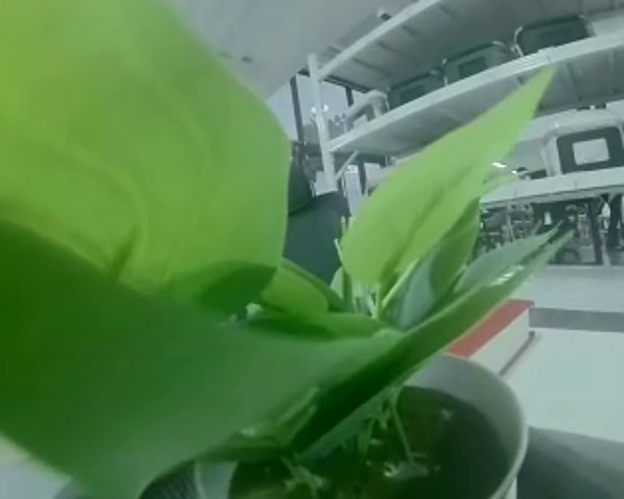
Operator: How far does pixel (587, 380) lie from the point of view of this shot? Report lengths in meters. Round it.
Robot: 0.18 m.
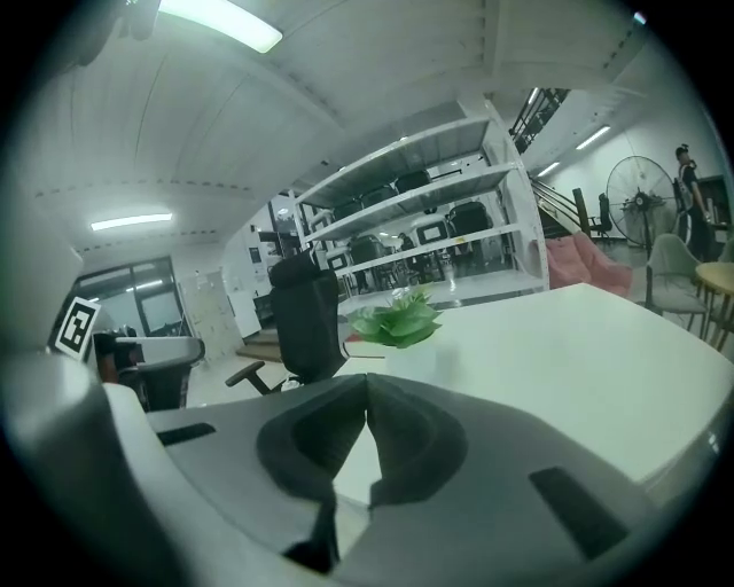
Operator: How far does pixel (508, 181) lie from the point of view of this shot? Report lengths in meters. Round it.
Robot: 1.08 m.
